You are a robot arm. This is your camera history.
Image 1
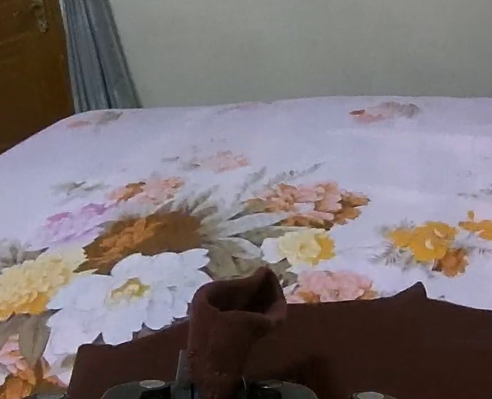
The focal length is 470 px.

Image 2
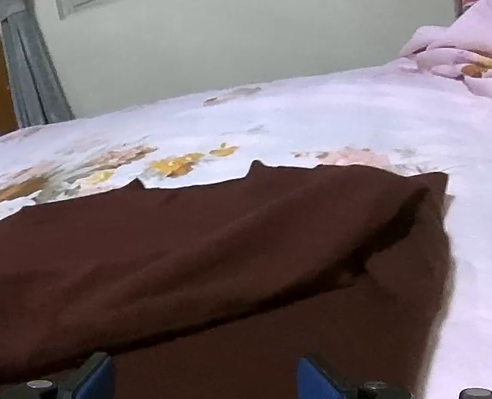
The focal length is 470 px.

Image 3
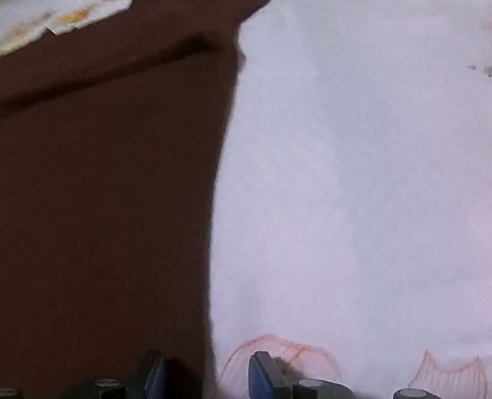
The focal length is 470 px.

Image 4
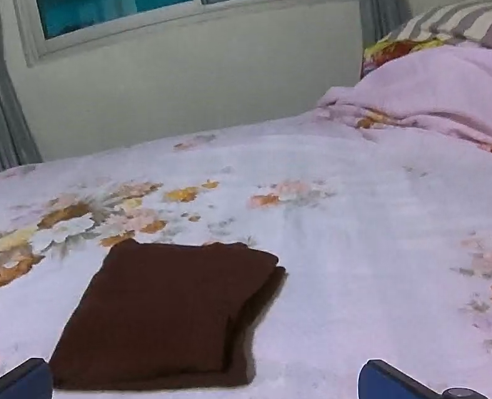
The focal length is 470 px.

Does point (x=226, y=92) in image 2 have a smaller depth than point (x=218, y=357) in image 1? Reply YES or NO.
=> NO
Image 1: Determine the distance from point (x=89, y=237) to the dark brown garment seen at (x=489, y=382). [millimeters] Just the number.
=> 399
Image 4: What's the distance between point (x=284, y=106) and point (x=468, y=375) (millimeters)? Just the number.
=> 1941
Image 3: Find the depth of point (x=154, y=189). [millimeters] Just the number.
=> 225
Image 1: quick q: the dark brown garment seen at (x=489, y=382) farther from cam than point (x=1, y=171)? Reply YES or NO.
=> NO
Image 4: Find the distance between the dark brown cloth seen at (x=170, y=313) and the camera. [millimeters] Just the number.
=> 503
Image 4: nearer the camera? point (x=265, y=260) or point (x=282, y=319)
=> point (x=282, y=319)
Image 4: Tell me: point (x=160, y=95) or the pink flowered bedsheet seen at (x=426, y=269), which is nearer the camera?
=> pink flowered bedsheet seen at (x=426, y=269)
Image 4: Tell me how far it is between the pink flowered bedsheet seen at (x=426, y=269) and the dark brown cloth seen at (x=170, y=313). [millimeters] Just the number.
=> 301
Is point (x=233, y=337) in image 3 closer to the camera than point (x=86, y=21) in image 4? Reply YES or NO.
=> YES
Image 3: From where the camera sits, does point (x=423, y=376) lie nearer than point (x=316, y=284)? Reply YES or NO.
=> YES
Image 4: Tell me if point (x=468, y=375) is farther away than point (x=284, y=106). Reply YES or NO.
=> NO
